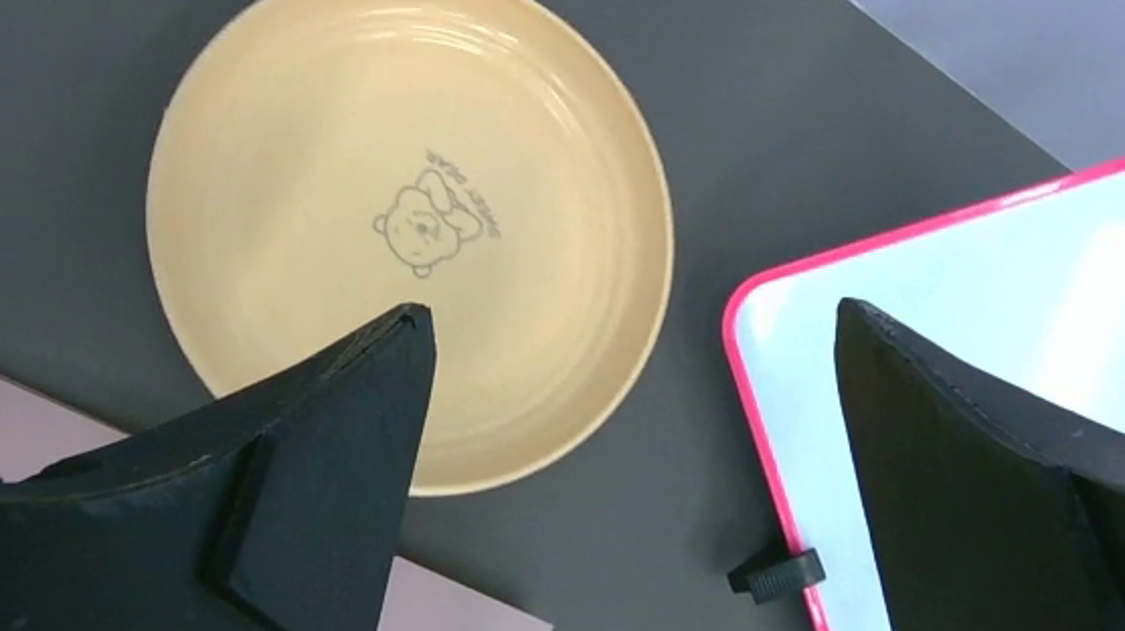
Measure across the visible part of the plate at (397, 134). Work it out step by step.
Physical size ≈ 18.7 cm
Edge pixels: (175, 97), (655, 337)
Size in the image = √((655 − 175)² + (337 − 97)²) = 537 px
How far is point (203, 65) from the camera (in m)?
0.252
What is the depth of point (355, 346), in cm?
11.7
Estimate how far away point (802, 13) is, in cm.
48.0
